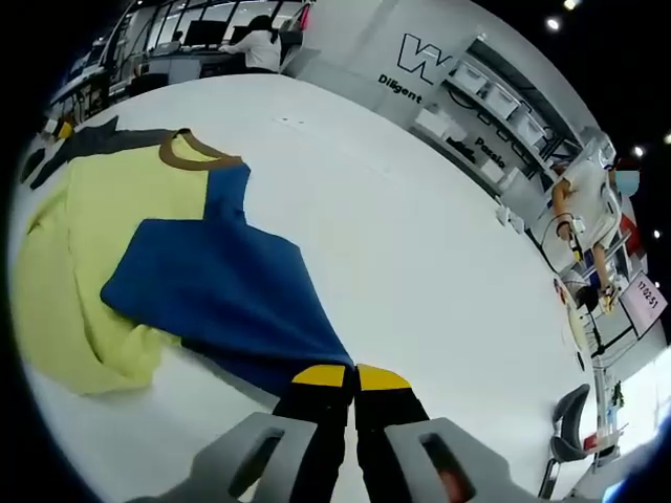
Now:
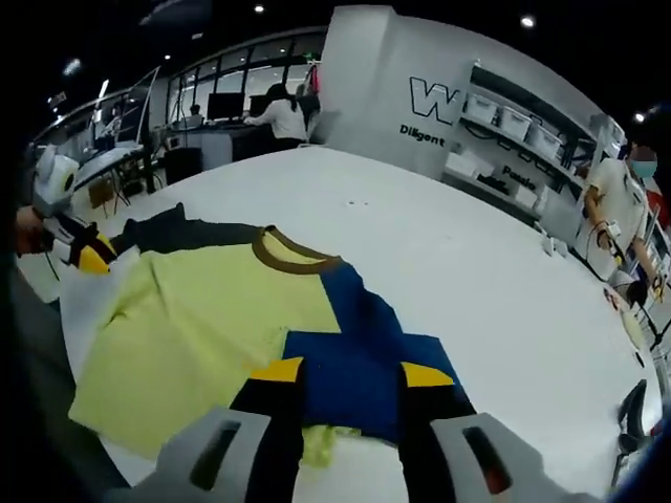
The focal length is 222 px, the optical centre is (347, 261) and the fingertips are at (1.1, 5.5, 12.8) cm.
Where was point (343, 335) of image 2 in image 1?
[199, 223]
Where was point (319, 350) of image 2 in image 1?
[164, 237]
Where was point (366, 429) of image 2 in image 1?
[188, 338]
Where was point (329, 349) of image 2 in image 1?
[180, 239]
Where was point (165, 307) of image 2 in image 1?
[65, 209]
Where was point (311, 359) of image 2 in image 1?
[147, 245]
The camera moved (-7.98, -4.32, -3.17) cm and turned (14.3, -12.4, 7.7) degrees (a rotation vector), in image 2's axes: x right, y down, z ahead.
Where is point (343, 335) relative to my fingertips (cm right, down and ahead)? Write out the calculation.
Same point in image 1: (199, 223)
Lens distortion: too large to triangulate
Depth ≈ 20.3 cm
Right of the camera ≈ -0.4 cm
Down from the camera ≈ 7.0 cm
Offset = (right, down, depth) - fingertips = (-0.4, 7.0, 20.3) - (1.1, 5.5, 12.8) = (-1.5, 1.5, 7.5) cm
Between the fingers? no
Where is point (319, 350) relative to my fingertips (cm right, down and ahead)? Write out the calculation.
Same point in image 1: (164, 237)
Lens distortion: too large to triangulate
Depth ≈ 18.8 cm
Right of the camera ≈ -2.5 cm
Down from the camera ≈ 8.0 cm
Offset = (right, down, depth) - fingertips = (-2.5, 8.0, 18.8) - (1.1, 5.5, 12.8) = (-3.6, 2.5, 6.0) cm
Between the fingers? no
